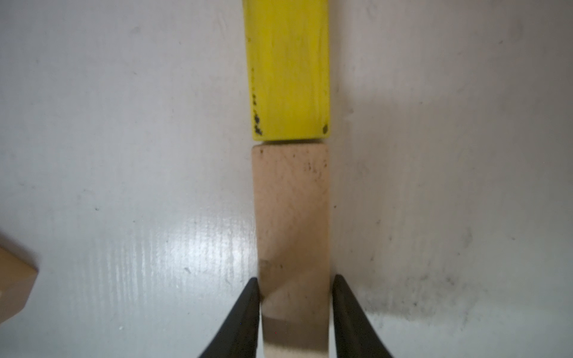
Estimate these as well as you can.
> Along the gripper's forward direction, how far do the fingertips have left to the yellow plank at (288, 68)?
The approach-axis offset between the TCP and the yellow plank at (288, 68) is 16 mm.
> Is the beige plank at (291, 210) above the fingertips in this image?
Yes.
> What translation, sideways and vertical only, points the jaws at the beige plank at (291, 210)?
Depth aside, aligning with the beige plank at (291, 210) needs a move of 0 mm to the right and 42 mm up.
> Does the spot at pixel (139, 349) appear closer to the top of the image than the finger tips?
No.
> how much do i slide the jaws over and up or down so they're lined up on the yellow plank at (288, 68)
You point straight at the yellow plank at (288, 68) after moving 1 mm to the left and 88 mm up.
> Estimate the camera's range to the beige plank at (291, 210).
The beige plank at (291, 210) lies at roughly 78 mm from the camera.
